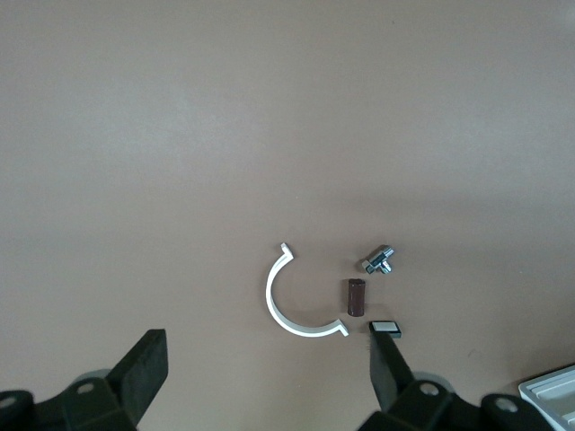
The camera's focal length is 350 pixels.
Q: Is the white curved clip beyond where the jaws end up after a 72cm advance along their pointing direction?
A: No
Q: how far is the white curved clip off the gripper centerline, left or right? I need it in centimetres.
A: 0.2 to the right
